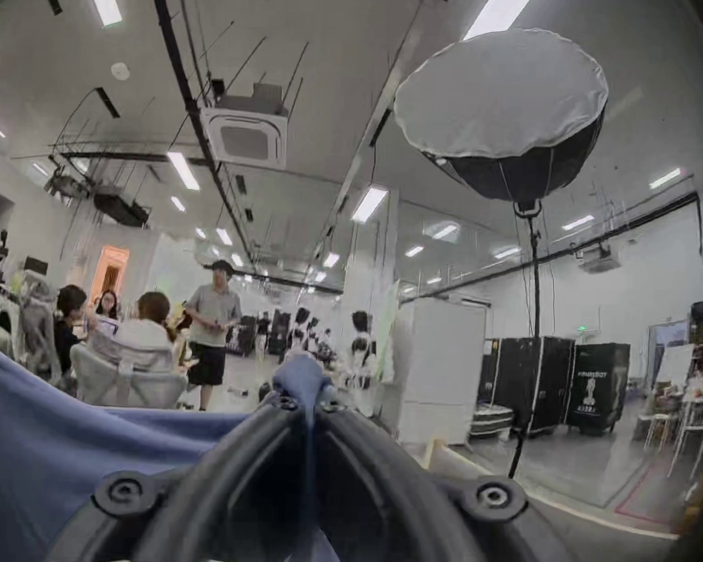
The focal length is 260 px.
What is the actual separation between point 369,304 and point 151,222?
21.044 feet

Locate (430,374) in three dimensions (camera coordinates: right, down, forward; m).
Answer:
(0.937, 1.075, 2.861)

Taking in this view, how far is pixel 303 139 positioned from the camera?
499.0 centimetres

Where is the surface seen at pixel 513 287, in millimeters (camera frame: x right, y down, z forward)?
(4495, 201, 6420)

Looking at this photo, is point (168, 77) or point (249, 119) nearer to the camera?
point (249, 119)

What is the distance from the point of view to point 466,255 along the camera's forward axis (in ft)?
25.982

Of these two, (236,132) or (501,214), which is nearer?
(236,132)

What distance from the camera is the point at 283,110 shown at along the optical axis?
2.452 meters

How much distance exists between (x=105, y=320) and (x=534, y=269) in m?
3.008

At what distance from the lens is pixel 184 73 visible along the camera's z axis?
190.6 cm

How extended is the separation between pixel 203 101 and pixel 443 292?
767.6 cm

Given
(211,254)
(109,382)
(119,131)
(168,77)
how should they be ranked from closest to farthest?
(109,382) < (168,77) < (119,131) < (211,254)

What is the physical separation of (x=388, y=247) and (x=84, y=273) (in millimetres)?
8238

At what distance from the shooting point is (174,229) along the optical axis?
6291mm

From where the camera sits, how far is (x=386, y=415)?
3.151 m

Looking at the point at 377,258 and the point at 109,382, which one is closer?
the point at 109,382

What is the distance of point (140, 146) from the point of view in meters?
4.529

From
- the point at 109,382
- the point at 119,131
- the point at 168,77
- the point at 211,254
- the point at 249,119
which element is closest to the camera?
the point at 109,382

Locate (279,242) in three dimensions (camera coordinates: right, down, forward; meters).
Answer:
(-2.350, -1.253, 8.276)

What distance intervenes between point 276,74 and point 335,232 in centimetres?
448.5

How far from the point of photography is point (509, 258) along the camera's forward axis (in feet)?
22.537

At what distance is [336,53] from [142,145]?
207.33 inches

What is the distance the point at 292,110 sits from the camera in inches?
165.41
